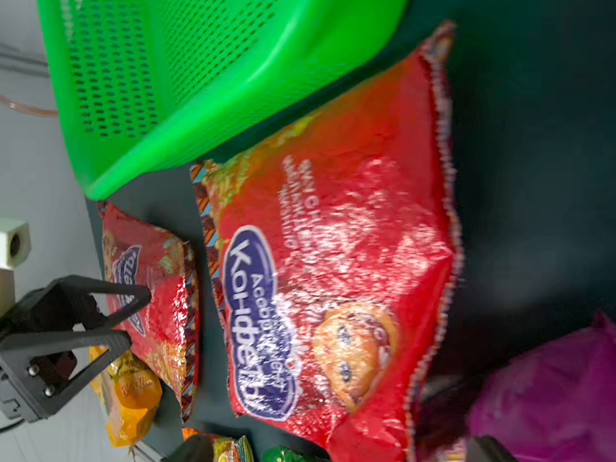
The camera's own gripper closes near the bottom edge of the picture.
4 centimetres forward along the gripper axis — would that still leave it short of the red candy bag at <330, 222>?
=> Yes.
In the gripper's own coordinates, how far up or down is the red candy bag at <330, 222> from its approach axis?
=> Up 3.1 centimetres.
